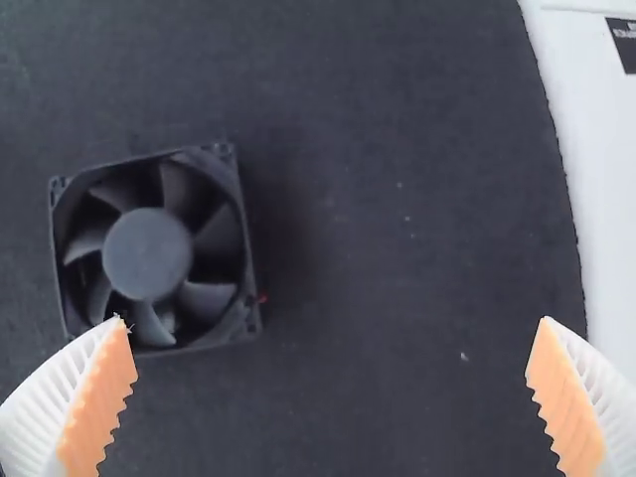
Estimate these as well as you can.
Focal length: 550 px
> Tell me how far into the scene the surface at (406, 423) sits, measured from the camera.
0.269 m
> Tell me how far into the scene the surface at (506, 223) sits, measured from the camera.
0.279 m
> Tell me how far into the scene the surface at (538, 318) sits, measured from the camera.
0.278 m
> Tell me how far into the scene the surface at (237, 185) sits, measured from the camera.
0.237 m
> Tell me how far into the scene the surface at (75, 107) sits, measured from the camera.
0.264 m
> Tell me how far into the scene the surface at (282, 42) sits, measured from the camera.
0.277 m
